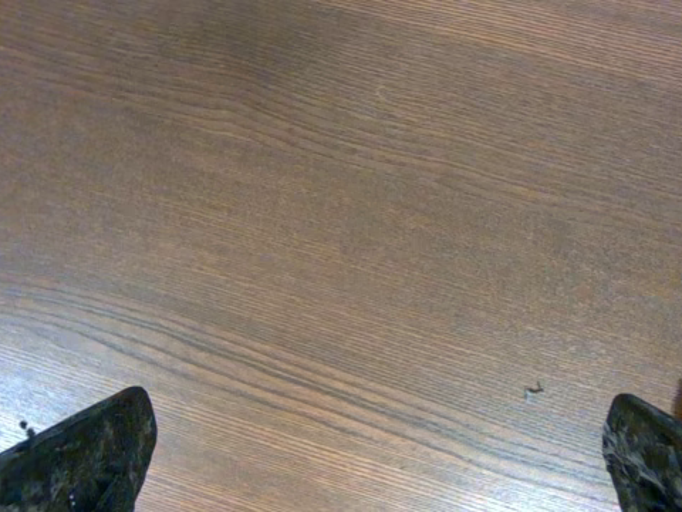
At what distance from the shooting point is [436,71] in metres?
0.311

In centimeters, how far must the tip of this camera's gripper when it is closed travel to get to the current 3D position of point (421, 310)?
21.1

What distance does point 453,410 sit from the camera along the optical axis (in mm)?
292

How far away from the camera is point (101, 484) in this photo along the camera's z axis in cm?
8.2

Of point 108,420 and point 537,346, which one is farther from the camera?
point 537,346

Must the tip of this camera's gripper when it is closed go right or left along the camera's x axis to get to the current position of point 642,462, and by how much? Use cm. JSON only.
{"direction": "right", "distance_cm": 4.6}

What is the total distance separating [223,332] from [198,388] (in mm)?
41

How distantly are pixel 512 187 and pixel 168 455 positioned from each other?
0.290 meters

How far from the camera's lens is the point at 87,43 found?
35.0cm

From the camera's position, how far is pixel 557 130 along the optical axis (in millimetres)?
297

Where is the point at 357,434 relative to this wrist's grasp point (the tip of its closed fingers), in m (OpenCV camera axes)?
(0.003, 0.081, 0.205)

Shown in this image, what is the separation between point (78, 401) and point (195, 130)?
20.2 cm

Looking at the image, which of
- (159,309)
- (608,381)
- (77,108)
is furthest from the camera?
(77,108)

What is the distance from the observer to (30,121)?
0.351m

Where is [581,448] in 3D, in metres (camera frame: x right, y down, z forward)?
(0.153, 0.122, 0.279)

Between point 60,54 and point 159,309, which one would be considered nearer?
point 159,309

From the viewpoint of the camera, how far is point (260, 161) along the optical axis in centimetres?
32.4

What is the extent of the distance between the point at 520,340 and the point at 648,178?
5.38 inches

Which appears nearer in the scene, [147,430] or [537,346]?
[147,430]

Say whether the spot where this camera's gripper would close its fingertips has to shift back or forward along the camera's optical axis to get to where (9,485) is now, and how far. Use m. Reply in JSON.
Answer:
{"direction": "back", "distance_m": 0.031}

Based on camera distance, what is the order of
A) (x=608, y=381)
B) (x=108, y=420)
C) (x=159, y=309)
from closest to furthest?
(x=108, y=420) < (x=608, y=381) < (x=159, y=309)

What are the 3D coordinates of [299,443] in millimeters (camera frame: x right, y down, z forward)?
(-27, 122, 305)

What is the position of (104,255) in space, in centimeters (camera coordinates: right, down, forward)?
(-16.3, -0.1, 33.5)

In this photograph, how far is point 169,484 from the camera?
315 mm

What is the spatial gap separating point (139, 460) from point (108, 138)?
11.98 inches

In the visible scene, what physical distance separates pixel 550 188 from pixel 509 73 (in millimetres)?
84

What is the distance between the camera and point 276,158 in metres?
0.323
